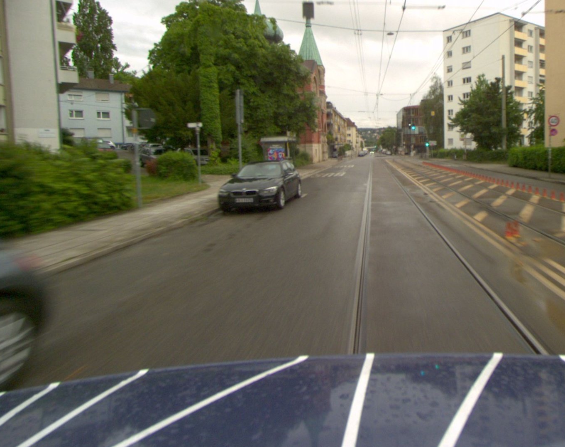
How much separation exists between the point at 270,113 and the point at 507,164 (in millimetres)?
20547

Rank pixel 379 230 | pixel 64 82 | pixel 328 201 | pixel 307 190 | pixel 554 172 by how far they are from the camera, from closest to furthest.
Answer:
pixel 379 230 < pixel 328 201 < pixel 307 190 < pixel 554 172 < pixel 64 82

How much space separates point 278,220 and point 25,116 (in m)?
24.3

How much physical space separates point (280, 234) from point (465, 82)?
66.0 meters

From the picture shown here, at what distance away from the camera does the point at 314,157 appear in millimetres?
46996

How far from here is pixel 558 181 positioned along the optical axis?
15795 millimetres

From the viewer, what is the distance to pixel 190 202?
14.5 metres

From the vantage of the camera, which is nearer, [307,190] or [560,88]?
[307,190]

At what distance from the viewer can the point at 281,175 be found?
45.8 feet

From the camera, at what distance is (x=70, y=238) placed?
30.4 ft

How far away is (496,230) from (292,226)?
15.1 feet

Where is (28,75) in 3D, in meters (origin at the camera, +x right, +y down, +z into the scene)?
(-15.51, -9.50, 27.08)

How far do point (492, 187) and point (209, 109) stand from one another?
1945 cm

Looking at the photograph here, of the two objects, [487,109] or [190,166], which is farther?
[487,109]

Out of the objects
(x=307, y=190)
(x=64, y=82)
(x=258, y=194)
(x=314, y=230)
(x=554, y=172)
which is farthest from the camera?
(x=64, y=82)

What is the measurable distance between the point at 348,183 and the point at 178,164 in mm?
8649

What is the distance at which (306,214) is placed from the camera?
35.9ft

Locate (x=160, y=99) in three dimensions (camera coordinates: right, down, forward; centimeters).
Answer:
(-805, -856, 2752)

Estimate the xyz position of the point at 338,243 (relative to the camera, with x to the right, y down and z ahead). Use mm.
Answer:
(1113, 386, 7251)

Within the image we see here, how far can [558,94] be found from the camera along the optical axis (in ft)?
69.3

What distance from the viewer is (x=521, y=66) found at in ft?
178

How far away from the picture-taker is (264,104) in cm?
3269

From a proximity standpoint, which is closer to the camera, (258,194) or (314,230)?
(314,230)
